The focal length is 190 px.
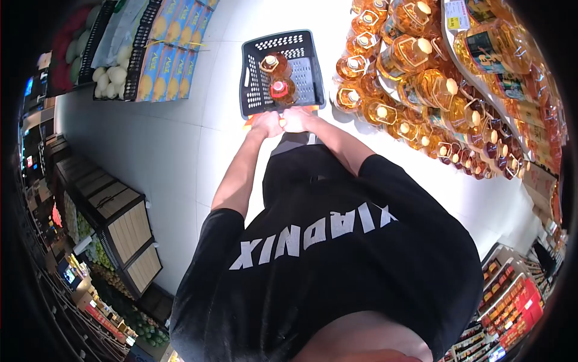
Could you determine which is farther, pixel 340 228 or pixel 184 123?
pixel 184 123

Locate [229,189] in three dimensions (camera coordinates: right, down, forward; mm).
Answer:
(-128, 6, 366)

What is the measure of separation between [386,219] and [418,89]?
2.131 feet

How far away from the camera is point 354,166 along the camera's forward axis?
374 millimetres

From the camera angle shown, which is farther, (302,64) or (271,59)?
(302,64)

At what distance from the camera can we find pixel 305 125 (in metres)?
0.493

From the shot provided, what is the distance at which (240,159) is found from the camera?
1.373 feet

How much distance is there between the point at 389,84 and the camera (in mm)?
699

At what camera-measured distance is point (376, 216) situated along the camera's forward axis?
22.7 cm

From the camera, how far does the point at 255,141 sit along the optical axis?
1.531 feet

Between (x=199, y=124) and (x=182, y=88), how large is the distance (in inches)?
14.73

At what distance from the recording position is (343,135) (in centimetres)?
40.2

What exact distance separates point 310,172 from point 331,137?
99mm

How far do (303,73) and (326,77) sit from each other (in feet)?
0.524

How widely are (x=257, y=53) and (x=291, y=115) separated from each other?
66.3 cm

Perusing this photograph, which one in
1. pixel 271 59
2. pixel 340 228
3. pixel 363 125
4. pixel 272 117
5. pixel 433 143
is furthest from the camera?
pixel 363 125

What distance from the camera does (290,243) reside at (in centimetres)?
23.3

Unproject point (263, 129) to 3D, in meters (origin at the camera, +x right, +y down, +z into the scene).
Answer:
(-0.081, -0.164, 0.503)

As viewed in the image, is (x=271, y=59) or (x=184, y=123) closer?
(x=271, y=59)

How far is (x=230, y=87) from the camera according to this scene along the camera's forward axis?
4.394ft

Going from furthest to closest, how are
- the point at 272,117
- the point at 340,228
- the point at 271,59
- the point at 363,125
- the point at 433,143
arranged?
1. the point at 363,125
2. the point at 433,143
3. the point at 271,59
4. the point at 272,117
5. the point at 340,228

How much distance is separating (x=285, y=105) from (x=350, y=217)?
1.096m

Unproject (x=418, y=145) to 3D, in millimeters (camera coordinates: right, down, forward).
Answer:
(847, -275, 996)
